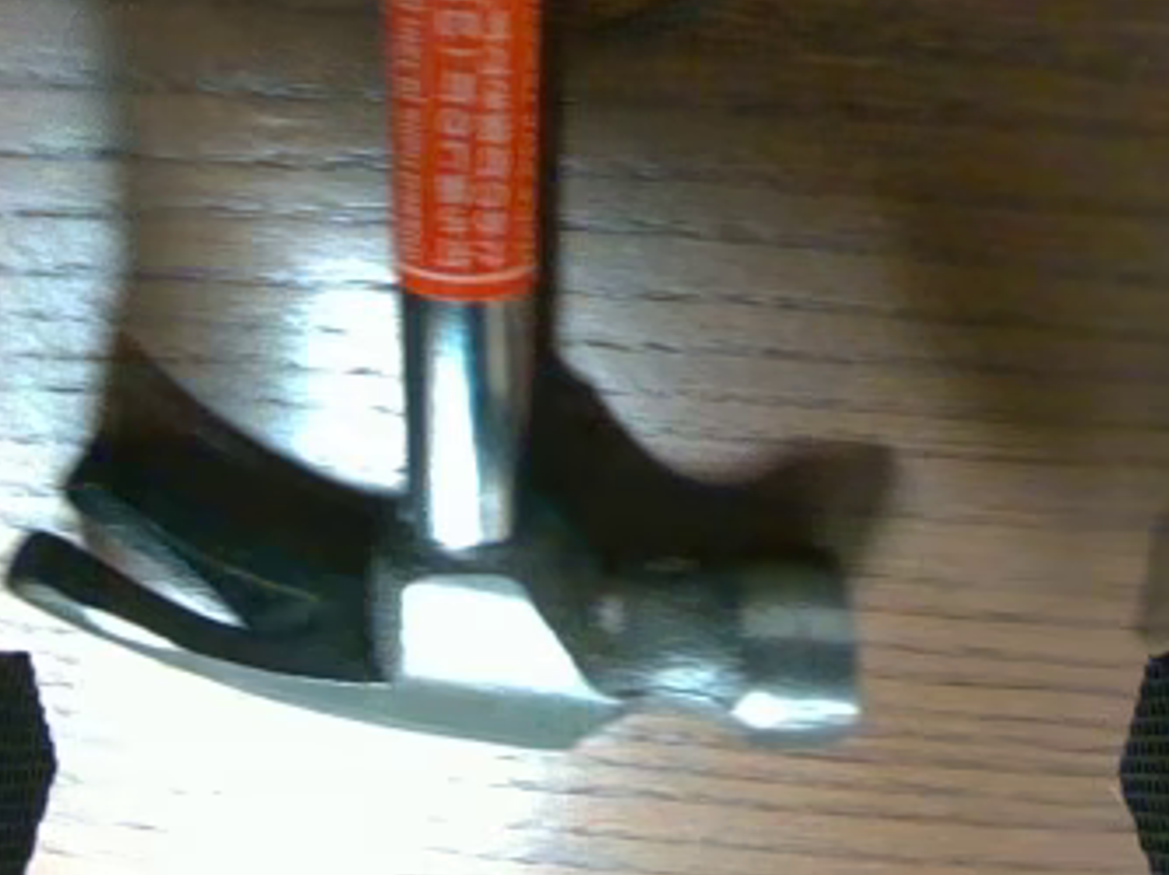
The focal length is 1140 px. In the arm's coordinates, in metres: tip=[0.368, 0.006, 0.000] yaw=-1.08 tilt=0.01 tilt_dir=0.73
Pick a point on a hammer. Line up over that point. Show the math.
Hammer: pixel (467, 610)
Going straight down, the gripper lands at: (575, 747)
Gap right in the picture ≈ -0.008 m
Gap up in the picture ≈ 0.015 m
Picture right, in the arm's axes = (cos(yaw), sin(yaw)) = (cos(-1.08), sin(-1.08)) = (0.471, -0.882)
Picture up, in the arm's axes = (-sin(yaw), cos(yaw)) = (0.882, 0.471)
Move = gap right × picture right + gap up × picture up = -0.008 × (0.471, -0.882) + 0.015 × (0.882, 0.471) = (0.009, 0.014) m
Target = tip + move = (0.368, 0.006) + (0.009, 0.014) = (0.377, 0.020) m
Length of the move = √(0.009² + 0.014²) = 0.017 m
Lined up to begin with (within 0.02 m)? 0.017 < 0.02, so yes
